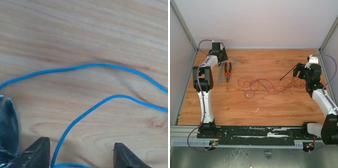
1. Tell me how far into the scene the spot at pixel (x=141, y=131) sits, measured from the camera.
0.189 metres
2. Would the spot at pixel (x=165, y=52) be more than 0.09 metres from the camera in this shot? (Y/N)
Y
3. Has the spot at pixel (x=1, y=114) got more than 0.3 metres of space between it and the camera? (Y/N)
N
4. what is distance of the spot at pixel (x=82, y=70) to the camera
0.180 metres
